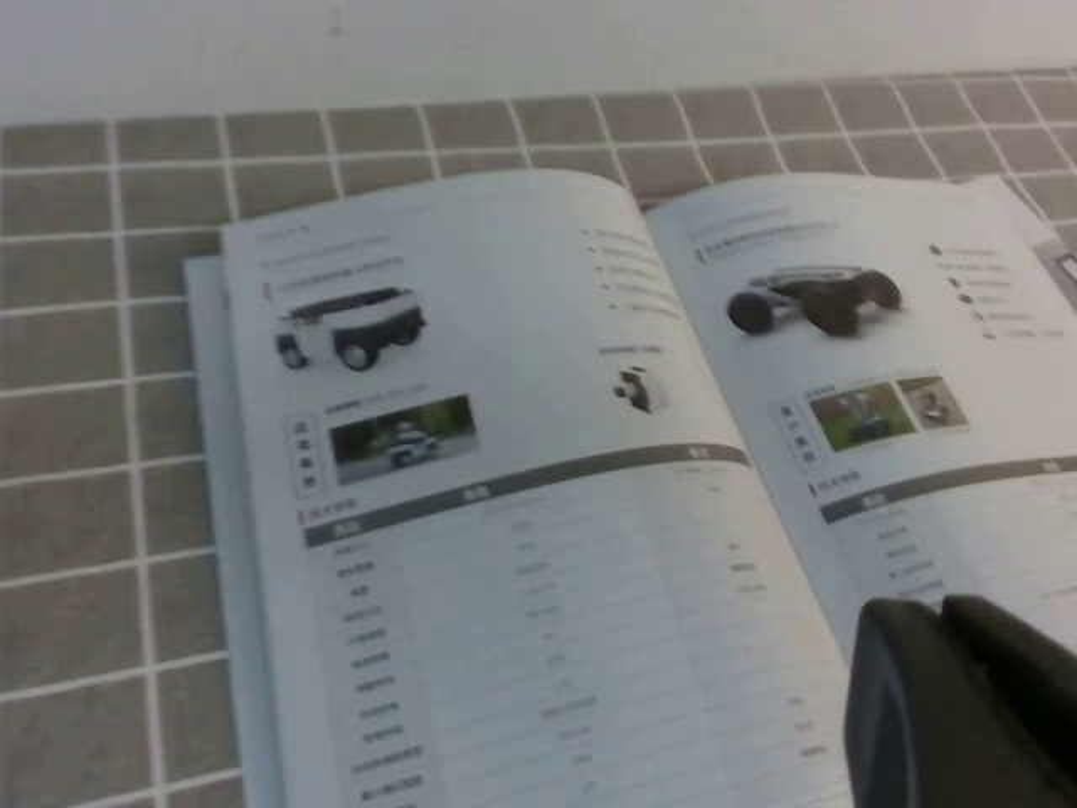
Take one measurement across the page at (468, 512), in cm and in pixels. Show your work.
Real size ~ 19.2 cm
Edges: (258, 538), (758, 478)
Apparent size = sqrt((758 - 258)**2 + (538 - 478)**2) = 504 px
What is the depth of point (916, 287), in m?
0.485
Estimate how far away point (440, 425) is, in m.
0.378
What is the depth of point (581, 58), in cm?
53.7
